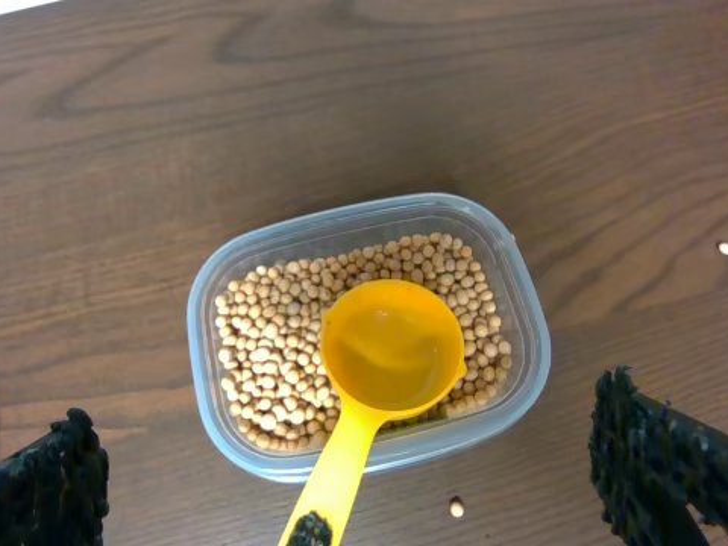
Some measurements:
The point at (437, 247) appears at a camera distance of 263 mm.
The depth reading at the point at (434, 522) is 266 mm.
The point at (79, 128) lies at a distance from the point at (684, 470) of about 394 mm.
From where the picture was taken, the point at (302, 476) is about 203 mm away.
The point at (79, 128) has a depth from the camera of 343 mm.
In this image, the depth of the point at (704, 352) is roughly 300 mm.
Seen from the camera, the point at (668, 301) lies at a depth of 310 mm.
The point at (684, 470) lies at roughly 70 mm from the camera.
